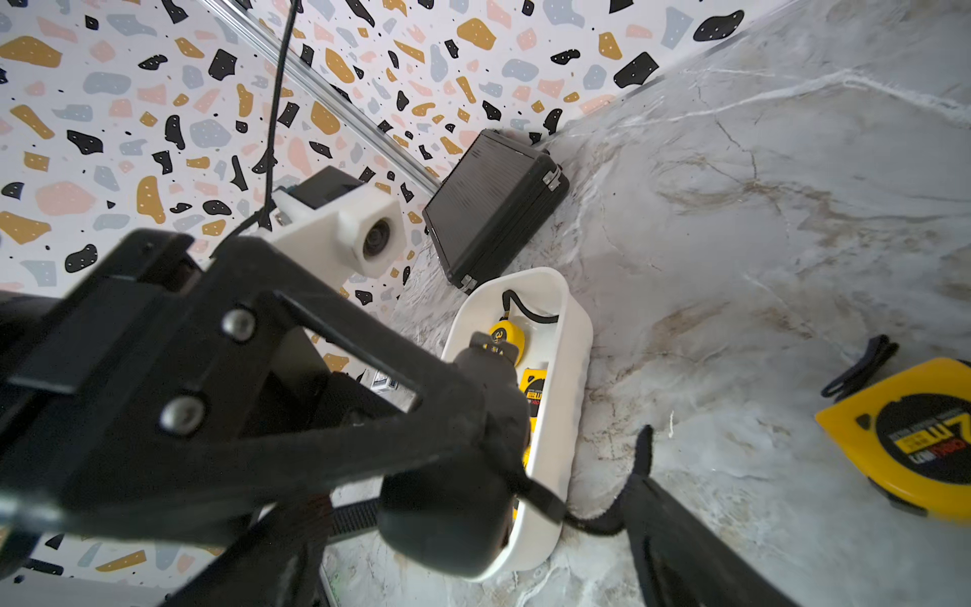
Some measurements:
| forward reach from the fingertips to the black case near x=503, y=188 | 0.42m. |
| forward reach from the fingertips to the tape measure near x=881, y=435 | 0.05m. |
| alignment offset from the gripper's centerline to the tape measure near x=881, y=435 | Right by 0.18m / down by 0.03m. |
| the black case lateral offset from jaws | Right by 0.03m. |
